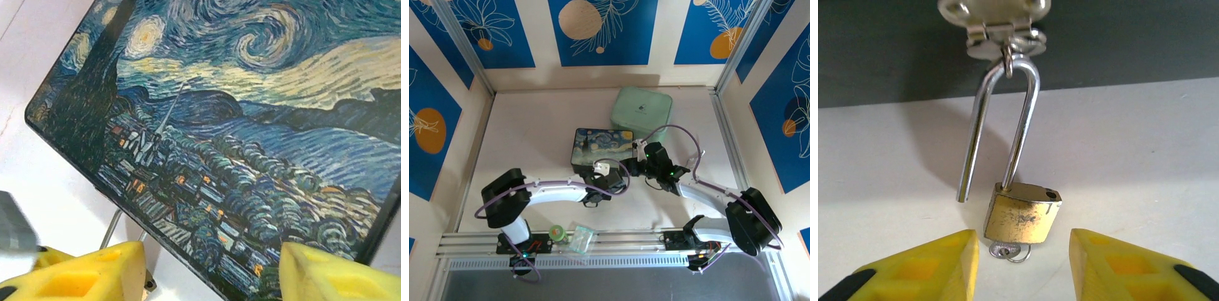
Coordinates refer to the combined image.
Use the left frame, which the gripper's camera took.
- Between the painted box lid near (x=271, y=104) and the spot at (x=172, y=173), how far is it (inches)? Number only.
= 2.1
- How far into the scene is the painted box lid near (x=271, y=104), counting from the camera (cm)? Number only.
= 12.0
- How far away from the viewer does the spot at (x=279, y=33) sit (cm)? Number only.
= 13.0
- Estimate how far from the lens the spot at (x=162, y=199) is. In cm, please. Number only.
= 13.3
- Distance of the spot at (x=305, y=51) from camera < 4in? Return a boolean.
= False
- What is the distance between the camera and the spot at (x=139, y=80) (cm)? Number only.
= 17.0
